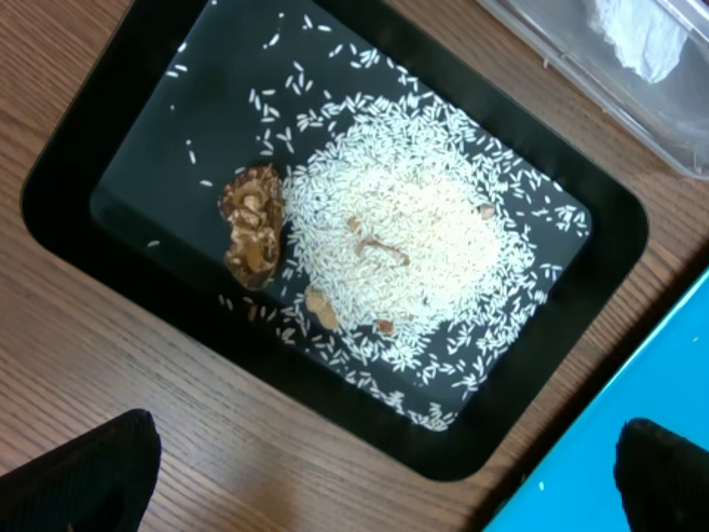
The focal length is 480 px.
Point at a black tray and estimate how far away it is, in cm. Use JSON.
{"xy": [138, 192], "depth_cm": 26.0}
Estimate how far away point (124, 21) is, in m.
0.210
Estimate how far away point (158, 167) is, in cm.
25.9
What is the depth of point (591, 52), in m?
0.256
